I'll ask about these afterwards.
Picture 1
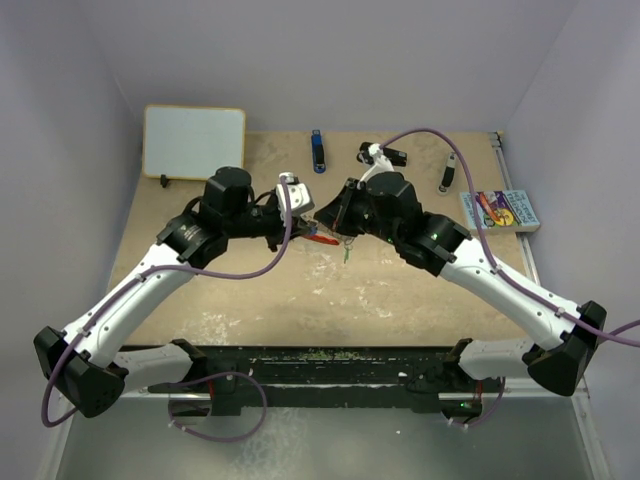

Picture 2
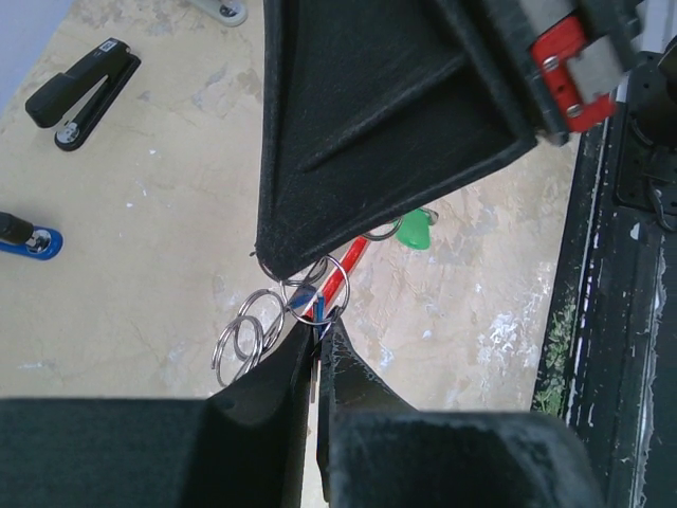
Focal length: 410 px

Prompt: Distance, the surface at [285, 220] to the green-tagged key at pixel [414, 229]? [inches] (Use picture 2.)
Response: ~13 inches

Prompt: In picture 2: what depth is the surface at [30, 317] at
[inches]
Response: ~17 inches

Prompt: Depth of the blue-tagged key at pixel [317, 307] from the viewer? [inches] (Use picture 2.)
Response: ~5 inches

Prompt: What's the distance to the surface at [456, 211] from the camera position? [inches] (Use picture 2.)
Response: ~17 inches

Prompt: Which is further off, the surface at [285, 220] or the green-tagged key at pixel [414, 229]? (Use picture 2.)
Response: the green-tagged key at pixel [414, 229]

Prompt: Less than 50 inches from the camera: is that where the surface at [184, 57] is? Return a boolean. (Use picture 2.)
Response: true

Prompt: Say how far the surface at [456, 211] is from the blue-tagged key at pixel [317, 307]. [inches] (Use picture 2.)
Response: ~13 inches

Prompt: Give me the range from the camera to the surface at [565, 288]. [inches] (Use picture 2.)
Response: ~16 inches

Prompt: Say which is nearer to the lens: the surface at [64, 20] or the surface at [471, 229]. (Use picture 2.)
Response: the surface at [471, 229]

